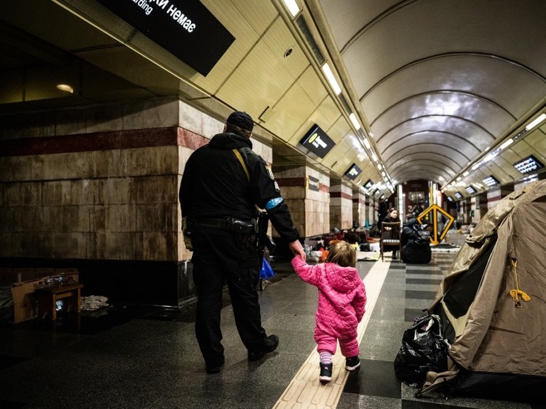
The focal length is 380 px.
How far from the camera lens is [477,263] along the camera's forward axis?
116 inches

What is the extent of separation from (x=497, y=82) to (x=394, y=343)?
26.8ft

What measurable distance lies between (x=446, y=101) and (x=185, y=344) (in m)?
11.0

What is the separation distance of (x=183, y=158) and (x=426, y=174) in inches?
1325

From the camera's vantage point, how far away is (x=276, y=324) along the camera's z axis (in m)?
4.13

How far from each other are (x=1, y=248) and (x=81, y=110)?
239 centimetres

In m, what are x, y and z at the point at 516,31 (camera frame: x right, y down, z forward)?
(4.18, -2.98, 6.57)

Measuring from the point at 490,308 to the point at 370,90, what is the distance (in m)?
7.43

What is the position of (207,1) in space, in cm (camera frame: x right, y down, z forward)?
(-65, -202, 379)

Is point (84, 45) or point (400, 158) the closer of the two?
point (84, 45)

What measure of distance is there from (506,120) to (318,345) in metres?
11.5

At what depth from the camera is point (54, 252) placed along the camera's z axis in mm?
5387

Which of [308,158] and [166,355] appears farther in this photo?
[308,158]

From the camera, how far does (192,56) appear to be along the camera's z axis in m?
4.21

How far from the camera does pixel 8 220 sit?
5.62 meters

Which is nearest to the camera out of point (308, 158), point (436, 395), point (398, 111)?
point (436, 395)

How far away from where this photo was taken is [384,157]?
19984 mm

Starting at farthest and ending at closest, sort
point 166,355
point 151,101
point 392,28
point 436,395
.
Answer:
point 392,28 → point 151,101 → point 166,355 → point 436,395

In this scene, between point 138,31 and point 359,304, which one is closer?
point 359,304

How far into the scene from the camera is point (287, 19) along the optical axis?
479 centimetres

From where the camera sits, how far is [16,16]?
3.18 meters

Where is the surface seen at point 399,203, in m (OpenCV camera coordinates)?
(14.06, -0.11, 42.53)

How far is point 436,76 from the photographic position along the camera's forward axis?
9328 mm
